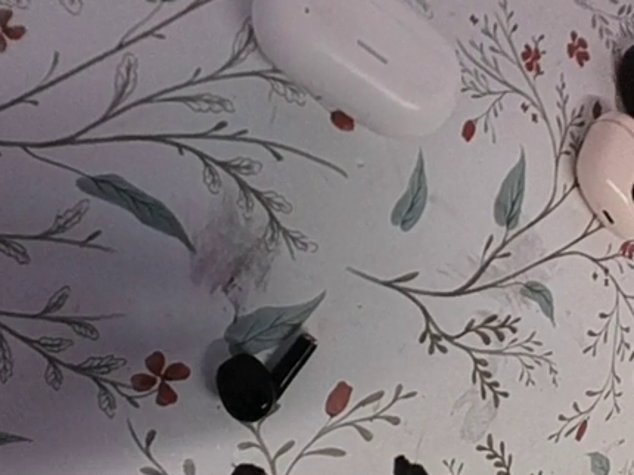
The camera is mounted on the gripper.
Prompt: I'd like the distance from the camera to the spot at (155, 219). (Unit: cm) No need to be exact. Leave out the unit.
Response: 13

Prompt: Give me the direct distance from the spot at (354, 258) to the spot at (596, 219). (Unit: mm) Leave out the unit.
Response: 123

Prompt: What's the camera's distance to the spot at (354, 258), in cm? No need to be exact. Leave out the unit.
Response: 15

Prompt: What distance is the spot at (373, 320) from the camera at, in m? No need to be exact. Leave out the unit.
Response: 0.15

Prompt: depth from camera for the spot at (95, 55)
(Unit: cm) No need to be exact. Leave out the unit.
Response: 12

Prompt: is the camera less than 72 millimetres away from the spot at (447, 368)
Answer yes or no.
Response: no

